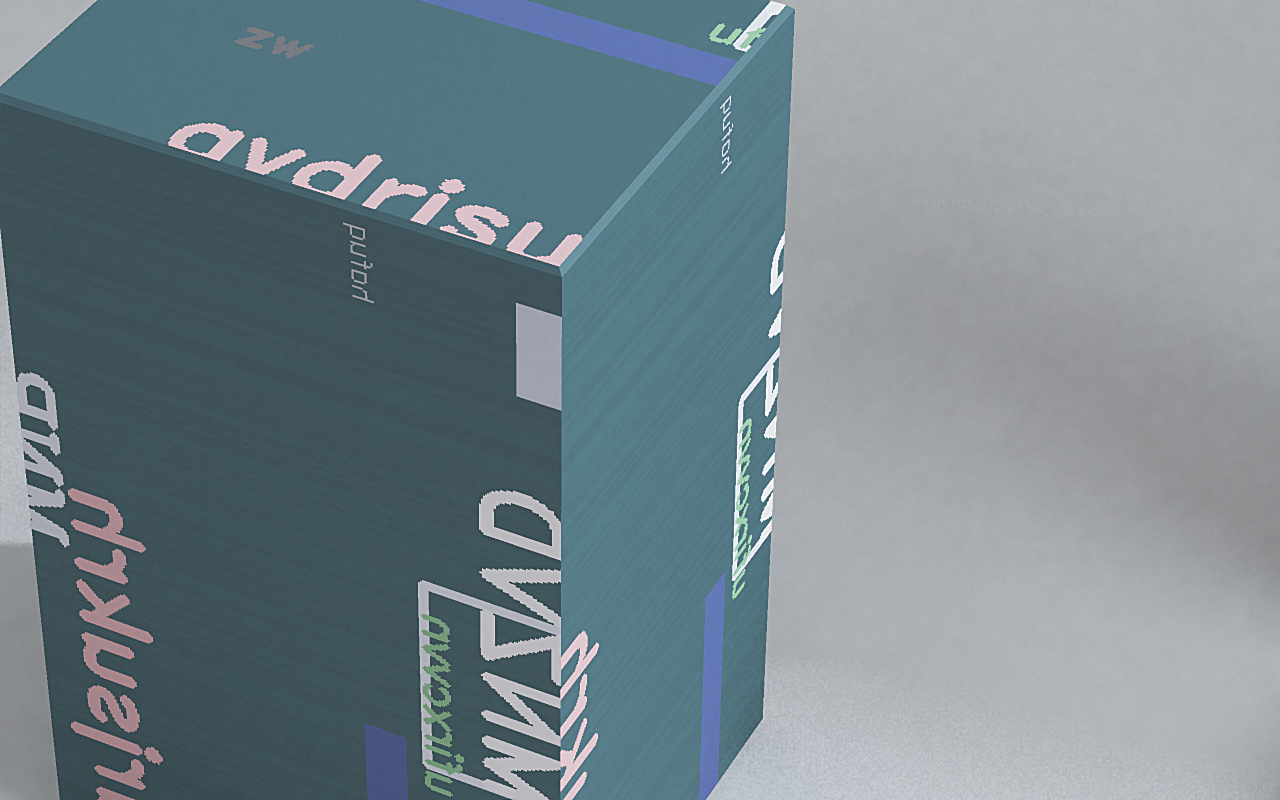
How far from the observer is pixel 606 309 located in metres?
0.483

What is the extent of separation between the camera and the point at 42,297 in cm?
51.0

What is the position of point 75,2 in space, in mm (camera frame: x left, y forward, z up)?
(104, 739, 73)

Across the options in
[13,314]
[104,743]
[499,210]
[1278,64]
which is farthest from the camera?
[1278,64]

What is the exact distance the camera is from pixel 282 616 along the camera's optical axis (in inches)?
20.61

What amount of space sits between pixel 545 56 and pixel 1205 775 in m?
0.157

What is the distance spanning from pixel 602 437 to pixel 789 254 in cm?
19.1

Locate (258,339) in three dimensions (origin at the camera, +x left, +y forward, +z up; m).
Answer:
(0.047, 0.496, 0.007)

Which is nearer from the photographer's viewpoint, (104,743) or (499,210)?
(499,210)

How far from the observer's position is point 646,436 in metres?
0.508

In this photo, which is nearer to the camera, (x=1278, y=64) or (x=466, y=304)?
(x=466, y=304)

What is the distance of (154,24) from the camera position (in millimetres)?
506

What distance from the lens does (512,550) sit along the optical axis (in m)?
0.497

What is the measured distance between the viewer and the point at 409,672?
518 millimetres

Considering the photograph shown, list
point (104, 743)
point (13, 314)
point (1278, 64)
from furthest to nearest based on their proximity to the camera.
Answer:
point (1278, 64) → point (104, 743) → point (13, 314)

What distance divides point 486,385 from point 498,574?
2.9 cm

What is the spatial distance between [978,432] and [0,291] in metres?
0.164

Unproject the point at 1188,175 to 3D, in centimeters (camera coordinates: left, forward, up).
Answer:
(-9.6, 70.0, 3.9)

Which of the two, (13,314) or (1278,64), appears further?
(1278,64)

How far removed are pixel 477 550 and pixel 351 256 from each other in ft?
0.141

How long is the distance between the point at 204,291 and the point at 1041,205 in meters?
0.233

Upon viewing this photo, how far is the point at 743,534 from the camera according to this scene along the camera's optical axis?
55.6 centimetres

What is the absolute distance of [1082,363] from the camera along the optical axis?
0.658 meters
